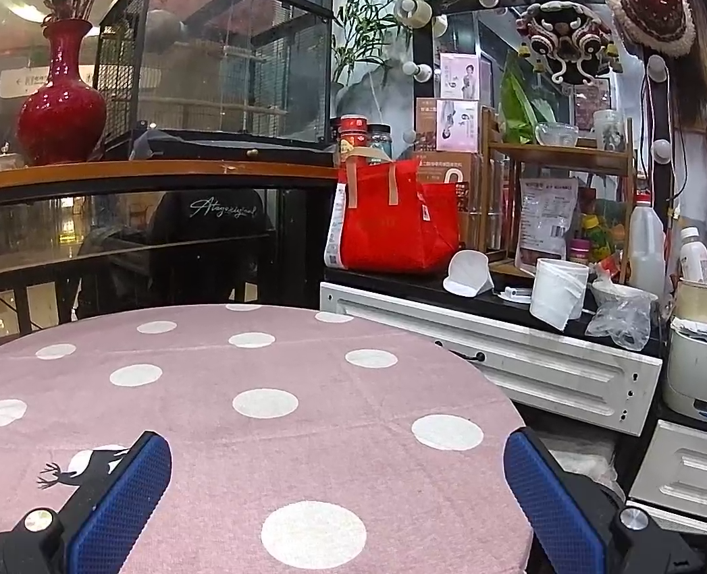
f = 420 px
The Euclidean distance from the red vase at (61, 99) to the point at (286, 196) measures 946 millimeters.
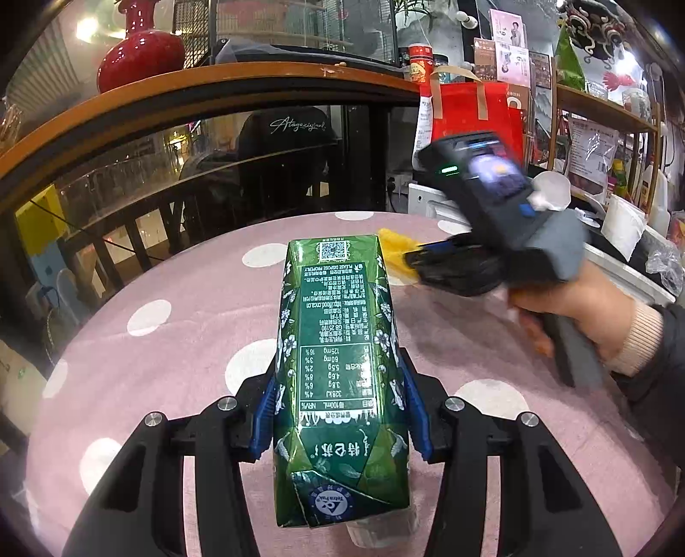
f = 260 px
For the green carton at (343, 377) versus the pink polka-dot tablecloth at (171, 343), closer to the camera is the green carton.
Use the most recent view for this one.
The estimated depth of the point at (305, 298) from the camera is 101 millimeters.
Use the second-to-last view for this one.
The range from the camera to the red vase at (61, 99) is 697 millimeters.
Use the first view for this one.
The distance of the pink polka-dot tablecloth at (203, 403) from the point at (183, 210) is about 1156 millimeters.
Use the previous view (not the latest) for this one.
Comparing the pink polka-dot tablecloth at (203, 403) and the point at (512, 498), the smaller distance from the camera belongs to the point at (512, 498).
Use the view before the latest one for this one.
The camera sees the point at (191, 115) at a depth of 858 millimeters.
